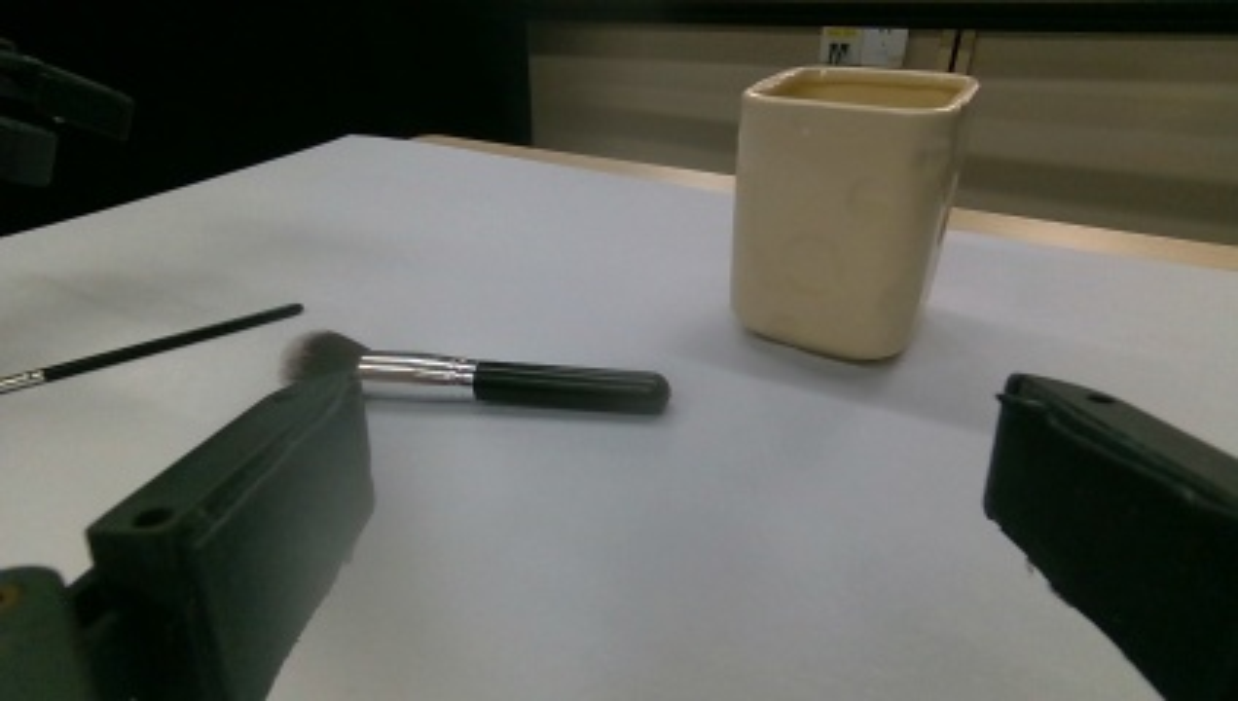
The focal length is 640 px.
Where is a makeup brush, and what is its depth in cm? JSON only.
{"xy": [503, 384], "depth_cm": 25.9}
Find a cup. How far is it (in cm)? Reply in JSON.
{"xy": [854, 132], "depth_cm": 22.8}
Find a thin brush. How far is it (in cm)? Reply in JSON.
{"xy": [33, 378], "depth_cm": 30.1}
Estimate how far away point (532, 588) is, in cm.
19.0
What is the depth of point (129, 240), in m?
0.447
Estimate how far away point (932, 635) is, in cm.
17.0
